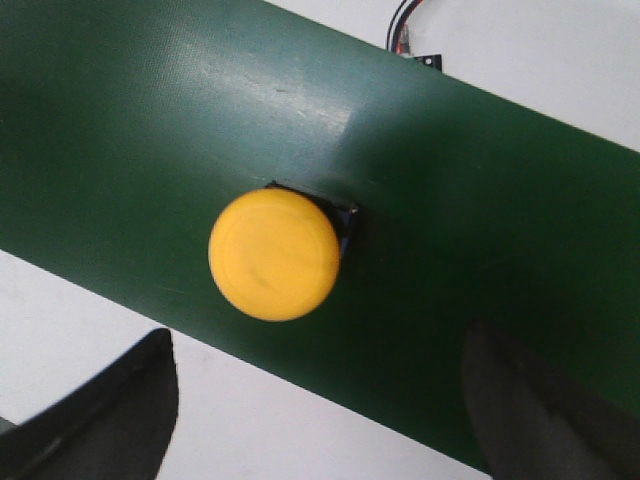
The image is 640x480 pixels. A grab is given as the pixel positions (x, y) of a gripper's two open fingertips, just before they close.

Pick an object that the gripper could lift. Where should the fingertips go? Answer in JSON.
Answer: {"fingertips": [[229, 173], [350, 307]]}

